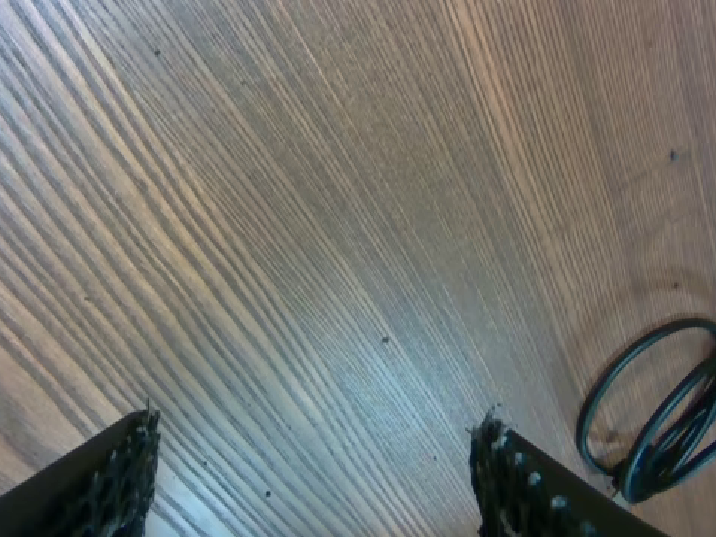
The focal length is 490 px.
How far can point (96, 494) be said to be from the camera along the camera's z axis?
70 millimetres

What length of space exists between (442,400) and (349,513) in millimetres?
90

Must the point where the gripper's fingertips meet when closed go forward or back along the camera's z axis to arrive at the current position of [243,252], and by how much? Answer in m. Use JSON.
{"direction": "forward", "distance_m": 0.112}

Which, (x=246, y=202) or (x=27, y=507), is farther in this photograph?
(x=246, y=202)

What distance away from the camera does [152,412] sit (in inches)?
8.72

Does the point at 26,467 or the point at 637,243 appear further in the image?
the point at 637,243

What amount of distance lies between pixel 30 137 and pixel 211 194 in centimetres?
6.7

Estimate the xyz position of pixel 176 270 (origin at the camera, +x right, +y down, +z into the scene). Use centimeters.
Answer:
(-7.7, 0.1, 20.0)

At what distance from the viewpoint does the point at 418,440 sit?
284 millimetres

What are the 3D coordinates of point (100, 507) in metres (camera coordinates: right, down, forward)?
(-0.040, 0.037, 0.072)

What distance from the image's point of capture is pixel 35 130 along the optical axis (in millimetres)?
164

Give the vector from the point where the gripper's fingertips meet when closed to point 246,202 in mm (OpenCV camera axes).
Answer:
(-38, -62, 104)

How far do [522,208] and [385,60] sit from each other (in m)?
0.101

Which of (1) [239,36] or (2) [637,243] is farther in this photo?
(2) [637,243]

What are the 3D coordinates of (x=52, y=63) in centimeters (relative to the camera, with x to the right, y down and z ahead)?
(-10.6, -7.1, 15.9)

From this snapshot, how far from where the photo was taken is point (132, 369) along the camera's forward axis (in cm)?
21.0

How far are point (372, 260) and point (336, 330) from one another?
39 millimetres

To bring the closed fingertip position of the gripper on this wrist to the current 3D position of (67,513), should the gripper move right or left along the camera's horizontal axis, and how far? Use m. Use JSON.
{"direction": "left", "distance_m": 0.031}

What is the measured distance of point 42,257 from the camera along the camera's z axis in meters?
0.180

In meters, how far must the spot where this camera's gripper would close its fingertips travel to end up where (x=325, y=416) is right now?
0.167

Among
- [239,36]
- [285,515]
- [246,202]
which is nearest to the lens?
[239,36]

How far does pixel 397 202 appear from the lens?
8.71 inches

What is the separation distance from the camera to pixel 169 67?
0.171 metres

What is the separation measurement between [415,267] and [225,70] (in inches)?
4.82

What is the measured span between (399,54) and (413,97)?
18mm

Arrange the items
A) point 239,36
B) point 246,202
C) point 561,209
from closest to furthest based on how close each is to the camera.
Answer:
point 239,36, point 246,202, point 561,209

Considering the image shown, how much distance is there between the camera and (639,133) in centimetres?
25.1
